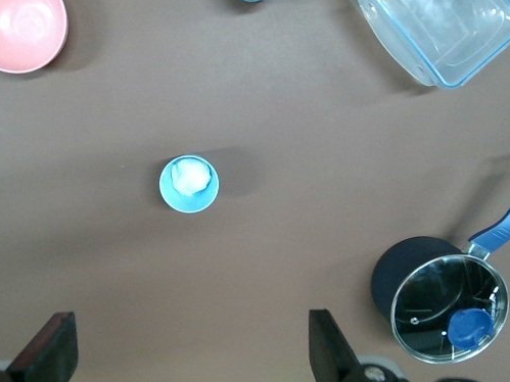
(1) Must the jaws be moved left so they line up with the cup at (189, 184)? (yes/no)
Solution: Yes
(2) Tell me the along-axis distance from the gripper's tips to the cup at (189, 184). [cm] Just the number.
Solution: 42.2
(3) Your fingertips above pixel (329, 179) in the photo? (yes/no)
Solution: No
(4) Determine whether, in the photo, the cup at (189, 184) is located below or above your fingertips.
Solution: Above
